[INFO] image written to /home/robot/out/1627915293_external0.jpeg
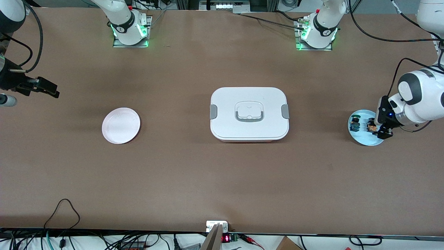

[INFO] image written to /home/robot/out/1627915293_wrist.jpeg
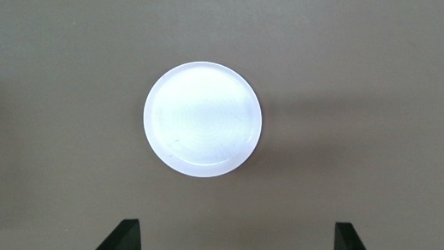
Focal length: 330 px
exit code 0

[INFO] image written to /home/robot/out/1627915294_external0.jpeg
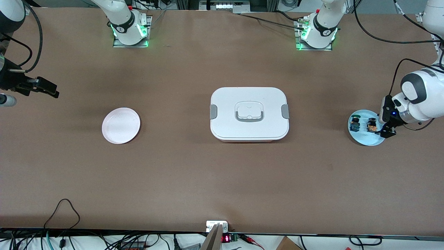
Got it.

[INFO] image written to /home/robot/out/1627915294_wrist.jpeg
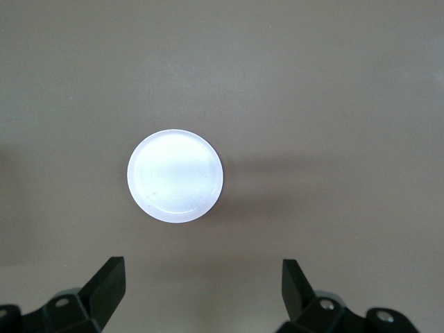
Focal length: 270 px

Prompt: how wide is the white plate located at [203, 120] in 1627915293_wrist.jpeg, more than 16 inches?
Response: no

